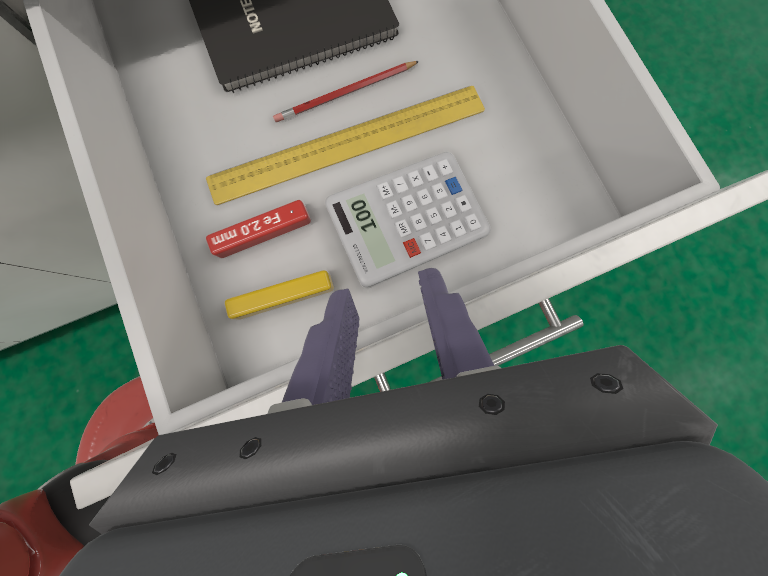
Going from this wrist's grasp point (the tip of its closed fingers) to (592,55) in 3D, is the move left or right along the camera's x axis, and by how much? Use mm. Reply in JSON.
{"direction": "right", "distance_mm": 195}

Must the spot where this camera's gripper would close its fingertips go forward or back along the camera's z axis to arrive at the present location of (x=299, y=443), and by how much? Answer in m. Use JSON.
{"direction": "back", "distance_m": 0.093}

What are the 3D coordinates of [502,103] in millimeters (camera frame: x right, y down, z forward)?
(134, -209, 329)

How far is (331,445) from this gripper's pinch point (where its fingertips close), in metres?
0.100

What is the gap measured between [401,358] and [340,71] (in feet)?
1.089

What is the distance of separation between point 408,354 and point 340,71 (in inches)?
13.02

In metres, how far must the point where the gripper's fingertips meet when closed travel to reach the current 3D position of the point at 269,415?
0.093

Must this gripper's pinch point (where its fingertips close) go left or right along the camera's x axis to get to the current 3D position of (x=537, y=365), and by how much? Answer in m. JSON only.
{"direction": "right", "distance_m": 0.030}

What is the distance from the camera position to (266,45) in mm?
320

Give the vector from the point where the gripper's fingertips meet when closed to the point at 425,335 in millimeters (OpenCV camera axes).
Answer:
(24, 26, 31)

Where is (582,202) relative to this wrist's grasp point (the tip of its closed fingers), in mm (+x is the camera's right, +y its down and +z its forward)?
(212, -96, 161)

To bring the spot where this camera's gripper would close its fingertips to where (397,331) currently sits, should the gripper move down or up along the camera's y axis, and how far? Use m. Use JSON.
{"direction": "down", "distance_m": 0.028}

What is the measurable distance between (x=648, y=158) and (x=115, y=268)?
454 mm

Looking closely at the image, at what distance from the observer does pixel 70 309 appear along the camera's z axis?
2.673 ft

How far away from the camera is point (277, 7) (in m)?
0.327

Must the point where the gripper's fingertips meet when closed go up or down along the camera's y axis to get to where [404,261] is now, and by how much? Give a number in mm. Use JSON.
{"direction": "up", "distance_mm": 30}

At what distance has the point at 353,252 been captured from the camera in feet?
0.922

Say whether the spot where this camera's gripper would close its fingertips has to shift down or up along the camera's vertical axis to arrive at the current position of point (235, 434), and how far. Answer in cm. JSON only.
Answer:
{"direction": "down", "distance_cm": 2.9}

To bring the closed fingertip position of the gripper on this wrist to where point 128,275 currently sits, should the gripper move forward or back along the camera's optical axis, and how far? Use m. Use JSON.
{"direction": "forward", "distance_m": 0.065}

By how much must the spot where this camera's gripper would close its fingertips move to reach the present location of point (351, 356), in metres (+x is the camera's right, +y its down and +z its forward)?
(-0.016, 0.026, -0.027)
